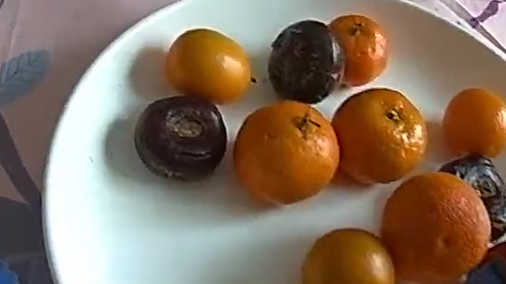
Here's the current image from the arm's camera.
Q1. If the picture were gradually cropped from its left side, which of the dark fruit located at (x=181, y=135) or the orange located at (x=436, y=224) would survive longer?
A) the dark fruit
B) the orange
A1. B

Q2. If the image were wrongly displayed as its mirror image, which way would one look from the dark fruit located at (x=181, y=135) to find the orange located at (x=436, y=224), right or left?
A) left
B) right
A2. A

